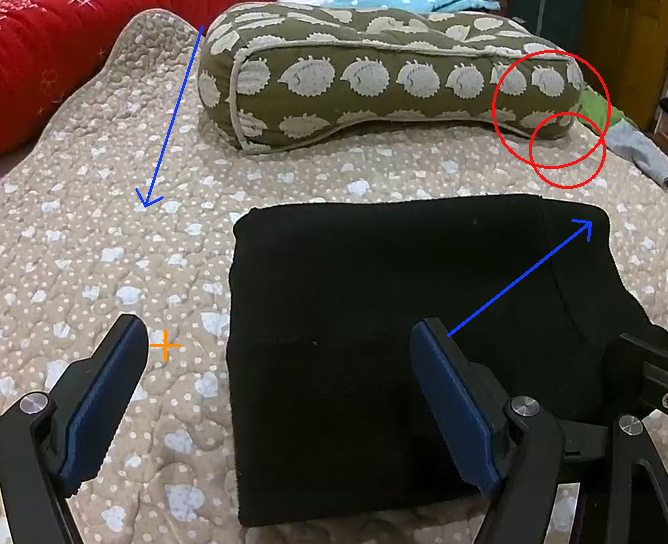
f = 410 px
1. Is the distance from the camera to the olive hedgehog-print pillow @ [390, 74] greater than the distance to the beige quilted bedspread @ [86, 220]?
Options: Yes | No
Yes
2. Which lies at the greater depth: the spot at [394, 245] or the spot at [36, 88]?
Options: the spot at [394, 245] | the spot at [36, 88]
the spot at [36, 88]
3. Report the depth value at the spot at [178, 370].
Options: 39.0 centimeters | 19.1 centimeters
19.1 centimeters
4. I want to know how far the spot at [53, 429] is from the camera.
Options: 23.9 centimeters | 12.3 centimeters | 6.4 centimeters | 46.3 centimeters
6.4 centimeters
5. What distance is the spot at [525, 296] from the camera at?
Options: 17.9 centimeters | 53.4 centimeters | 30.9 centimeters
17.9 centimeters
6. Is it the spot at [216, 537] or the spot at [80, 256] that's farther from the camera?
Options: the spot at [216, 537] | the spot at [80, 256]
the spot at [80, 256]
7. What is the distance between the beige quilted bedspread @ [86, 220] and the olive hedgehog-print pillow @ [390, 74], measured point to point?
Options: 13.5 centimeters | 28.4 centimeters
28.4 centimeters
